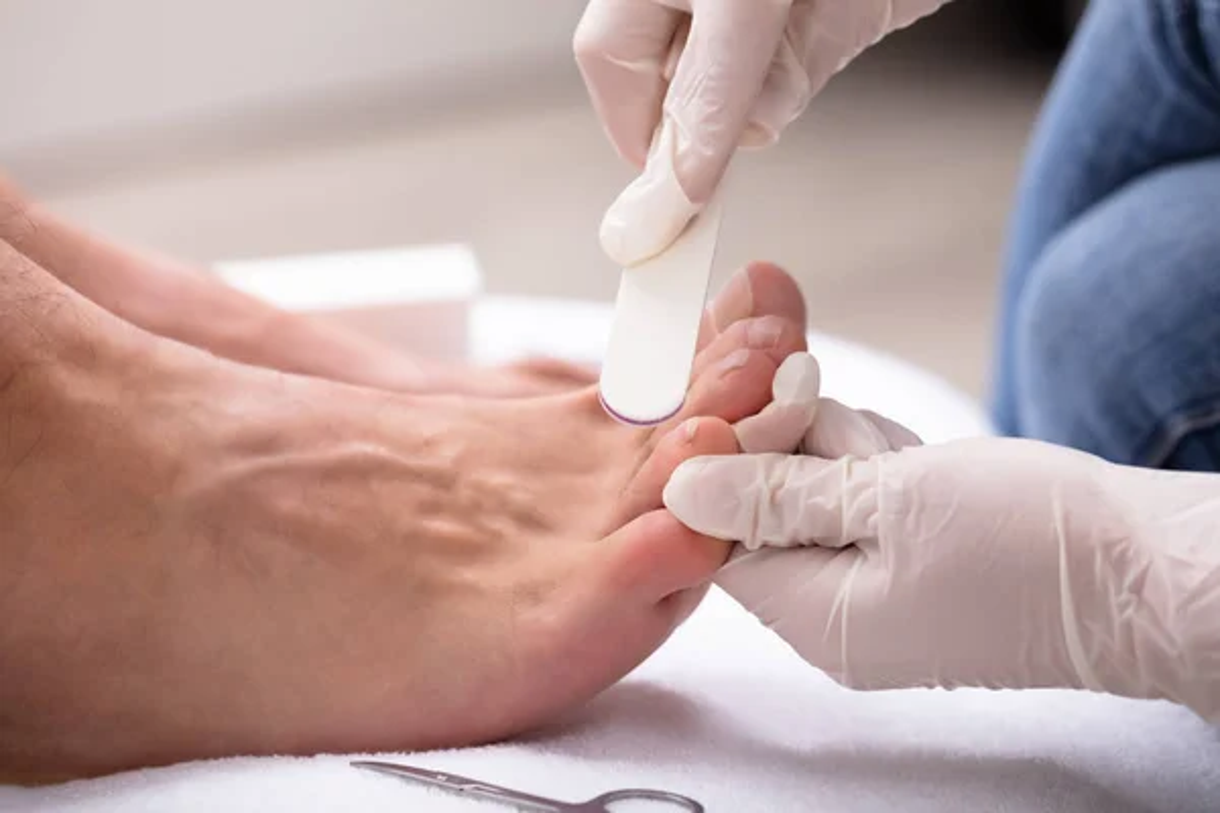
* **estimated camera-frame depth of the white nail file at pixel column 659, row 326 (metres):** 0.54
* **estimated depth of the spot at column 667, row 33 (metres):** 0.58
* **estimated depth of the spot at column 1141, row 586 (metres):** 0.49
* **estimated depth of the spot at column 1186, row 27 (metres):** 0.70
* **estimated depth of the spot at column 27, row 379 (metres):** 0.53
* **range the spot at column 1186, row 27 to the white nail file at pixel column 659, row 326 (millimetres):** 254
